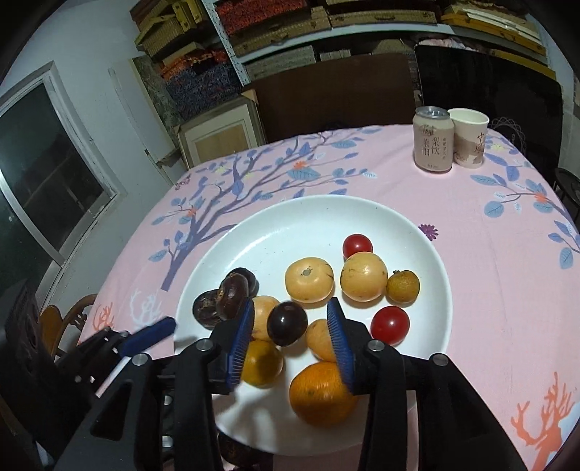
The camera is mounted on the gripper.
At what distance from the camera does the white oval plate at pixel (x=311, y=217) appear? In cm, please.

25.9 cm

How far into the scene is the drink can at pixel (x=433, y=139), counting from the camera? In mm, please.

236 mm

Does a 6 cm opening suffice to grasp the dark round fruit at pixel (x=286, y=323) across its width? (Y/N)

Y

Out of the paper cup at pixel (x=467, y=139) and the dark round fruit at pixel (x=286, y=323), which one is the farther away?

the paper cup

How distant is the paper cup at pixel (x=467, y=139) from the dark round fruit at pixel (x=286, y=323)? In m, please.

0.343 m

